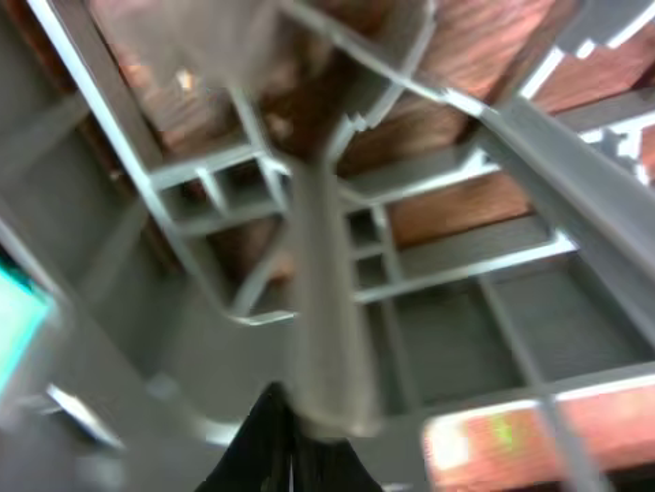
Which has the larger depth value, the spot at (466,448) or the spot at (168,146)?
spot at (466,448)
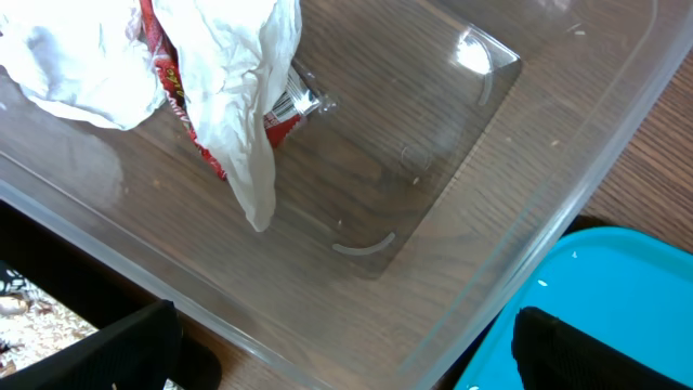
Which has the larger depth value, the spot at (358,345) or the spot at (547,68)?
spot at (358,345)
